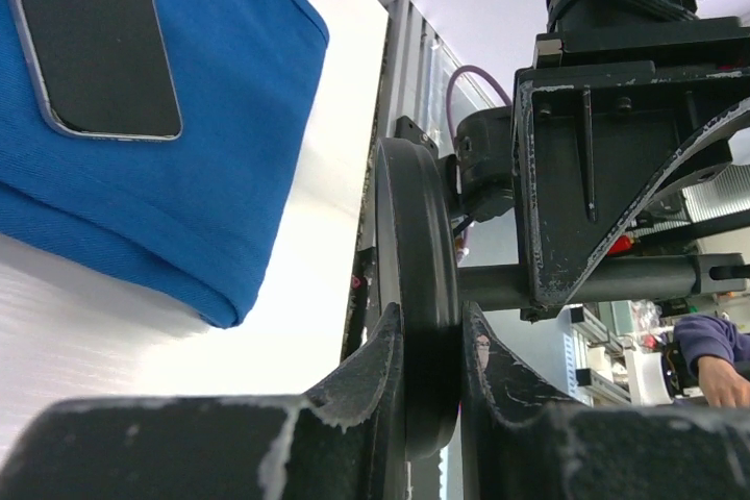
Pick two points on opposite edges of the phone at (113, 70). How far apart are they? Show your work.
True span ≈ 7.0 cm
Endpoints: (29, 70), (169, 70)
Apparent span = 169 - 29 = 140 px
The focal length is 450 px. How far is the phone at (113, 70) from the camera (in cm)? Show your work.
Distance from the camera = focal length * true span / apparent span = 450 * 7.0 / 140 = 22.5 cm
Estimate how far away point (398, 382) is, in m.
0.081
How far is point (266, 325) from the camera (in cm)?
30.4
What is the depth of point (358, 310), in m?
0.385
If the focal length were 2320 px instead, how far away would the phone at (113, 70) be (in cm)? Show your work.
Distance from the camera = focal length * true span / apparent span = 2320 * 7.0 / 140 = 116.0 cm
